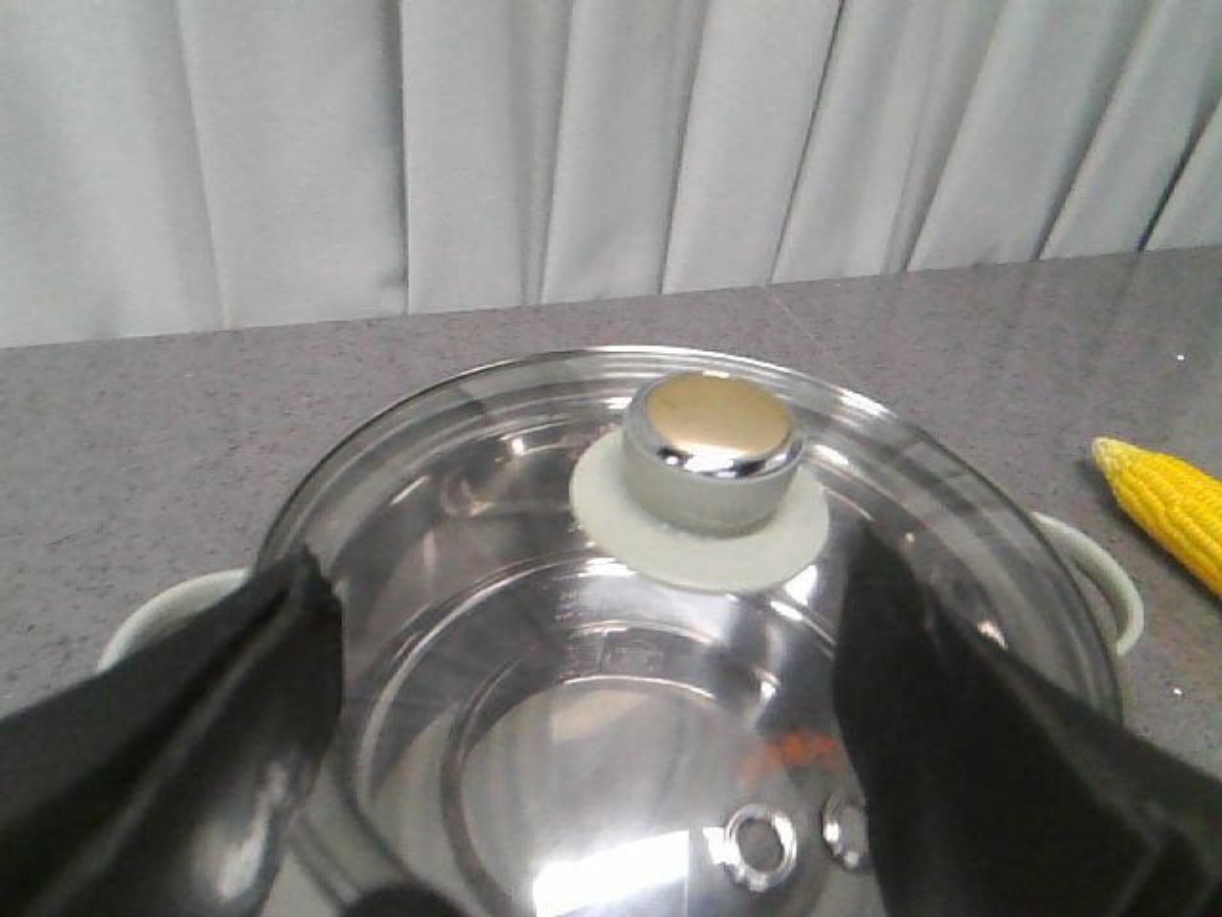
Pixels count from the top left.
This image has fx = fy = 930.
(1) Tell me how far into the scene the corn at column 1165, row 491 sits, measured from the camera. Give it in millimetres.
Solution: 494
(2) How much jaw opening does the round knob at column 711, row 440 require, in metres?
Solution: 0.044
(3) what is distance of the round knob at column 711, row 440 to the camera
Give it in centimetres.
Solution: 23.2
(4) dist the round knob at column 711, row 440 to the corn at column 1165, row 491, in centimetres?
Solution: 37.4
